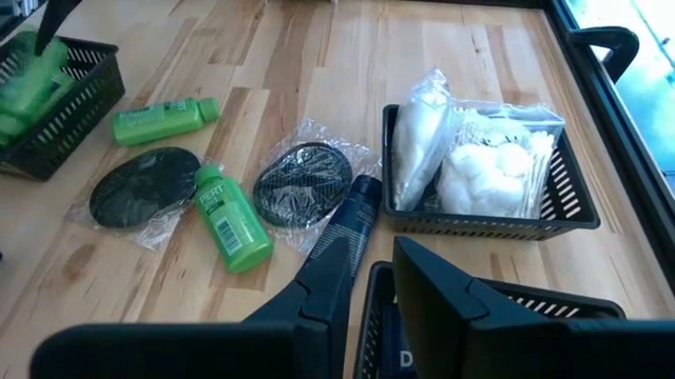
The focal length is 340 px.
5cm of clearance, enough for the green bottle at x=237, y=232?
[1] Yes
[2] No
[1]
